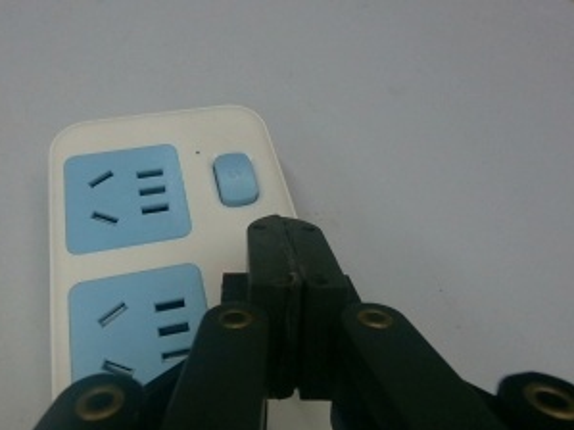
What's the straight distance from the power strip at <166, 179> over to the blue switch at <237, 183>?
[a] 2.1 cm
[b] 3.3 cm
a
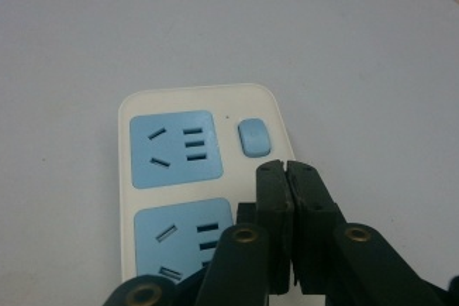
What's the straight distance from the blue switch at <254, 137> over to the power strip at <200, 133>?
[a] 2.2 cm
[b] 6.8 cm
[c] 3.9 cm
a
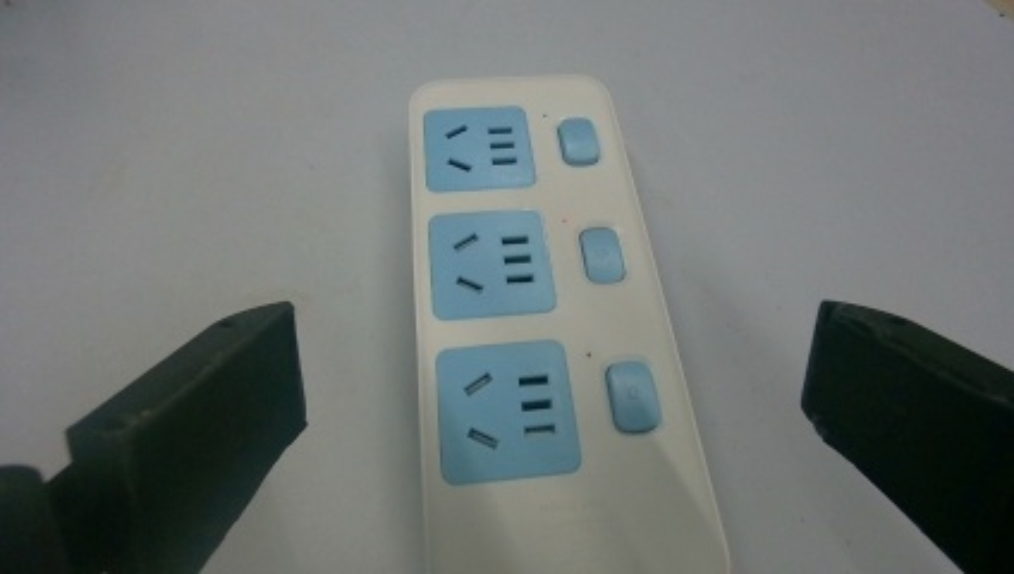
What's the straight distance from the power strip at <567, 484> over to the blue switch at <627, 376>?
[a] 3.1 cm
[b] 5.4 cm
a
